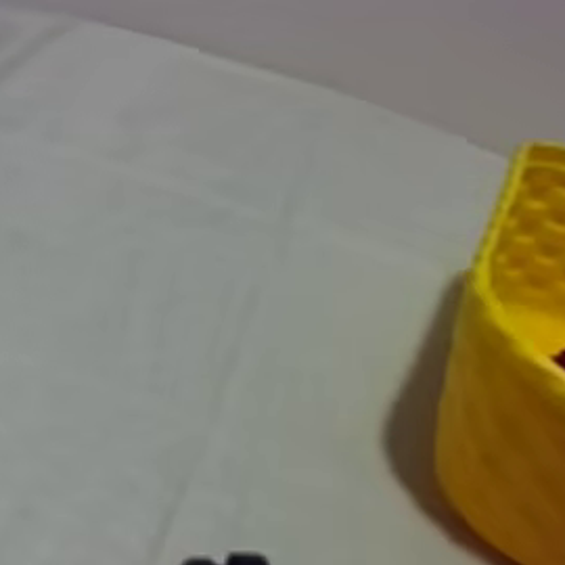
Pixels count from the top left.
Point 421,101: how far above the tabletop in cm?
1.9
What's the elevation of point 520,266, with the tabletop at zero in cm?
3.3
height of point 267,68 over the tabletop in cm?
0.0
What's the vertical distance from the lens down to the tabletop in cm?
25.7
